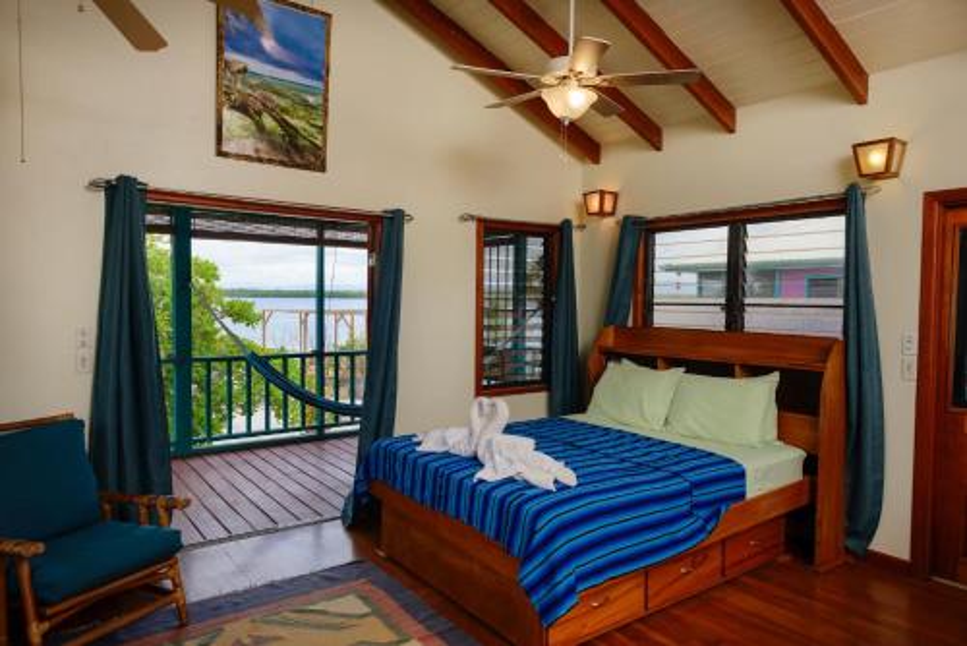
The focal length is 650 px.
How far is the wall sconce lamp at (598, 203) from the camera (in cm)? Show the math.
Edge pixels: (582, 202), (618, 202)
Real size ~ 24.9 cm
Size in pixels = 618 - 582 = 36 px
Distance from the camera = focal length * real size / size in pixels = 650 * 24.9 / 36 = 449.6 cm
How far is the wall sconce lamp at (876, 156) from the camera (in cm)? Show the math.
Edge pixels: (851, 152), (906, 152)
Real size ~ 26.5 cm
Size in pixels = 906 - 851 = 55 px
Distance from the camera = focal length * real size / size in pixels = 650 * 26.5 / 55 = 313.2 cm
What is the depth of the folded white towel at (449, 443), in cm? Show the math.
Edge pixels: (418, 444), (472, 441)
Real size ~ 26.5 cm
Size in pixels = sqrt((472 - 418)**2 + (444 - 441)**2) = 54 px
Distance from the camera = focal length * real size / size in pixels = 650 * 26.5 / 54 = 319.0 cm
